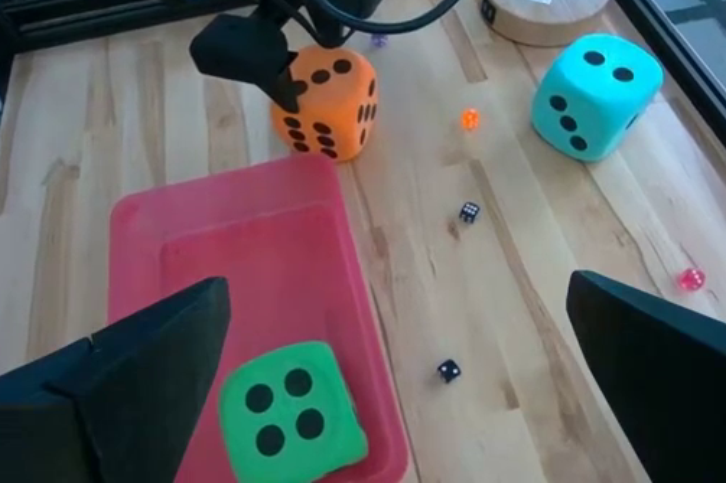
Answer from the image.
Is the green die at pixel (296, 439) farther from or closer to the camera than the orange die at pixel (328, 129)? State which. closer
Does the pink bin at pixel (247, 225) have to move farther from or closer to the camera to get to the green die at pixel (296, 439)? closer
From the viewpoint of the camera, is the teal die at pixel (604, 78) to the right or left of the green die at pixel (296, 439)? right
